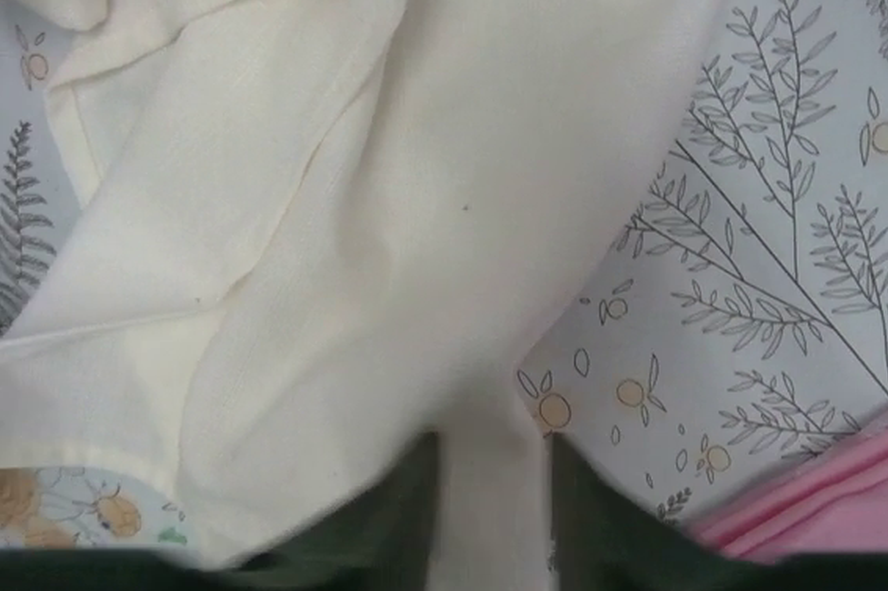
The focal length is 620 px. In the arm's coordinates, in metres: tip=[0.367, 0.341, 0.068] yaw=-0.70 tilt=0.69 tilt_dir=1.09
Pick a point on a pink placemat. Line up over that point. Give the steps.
Pink placemat: pixel (876, 471)
Spot straight below the gripper: (512, 415)
Offset right in the image ≈ 0.100 m
Offset up in the image ≈ -0.013 m
Image right, in the arm's axes = (cos(yaw), sin(yaw)) = (cos(-0.70), sin(-0.70)) = (0.765, -0.644)
Image up, in the arm's axes = (-sin(yaw), cos(yaw)) = (0.644, 0.765)
Move = offset right × image right + offset up × image up = 0.100 × (0.765, -0.644) + (-0.013) × (0.644, 0.765) = (0.068, -0.074) m
New position = tip + move = (0.367, 0.341) + (0.068, -0.074) = (0.435, 0.267) m
Length of the move = √(0.068² + (-0.074)²) = 0.100 m
Lined up before the move (within 0.02 m)? 0.100 ≥ 0.02, so no
